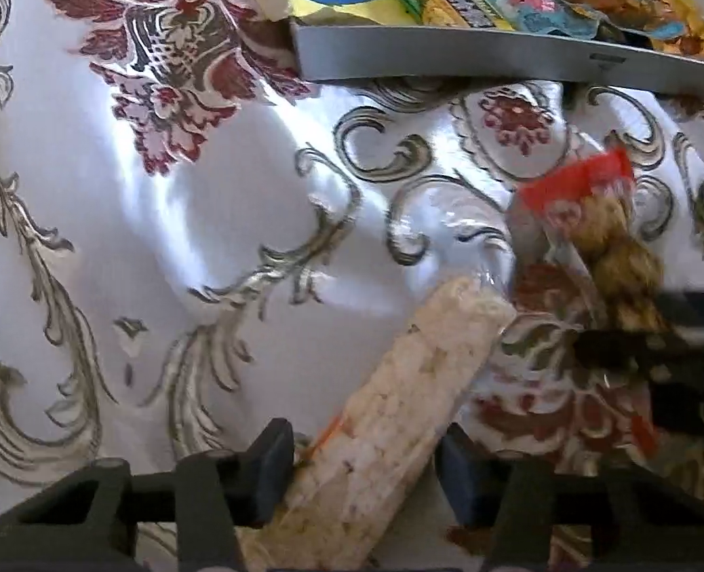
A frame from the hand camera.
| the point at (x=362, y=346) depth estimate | 19.7 cm |
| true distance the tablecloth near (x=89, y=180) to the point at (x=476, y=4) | 23.4 cm |
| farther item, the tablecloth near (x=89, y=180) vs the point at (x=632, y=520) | The tablecloth near (x=89, y=180) |
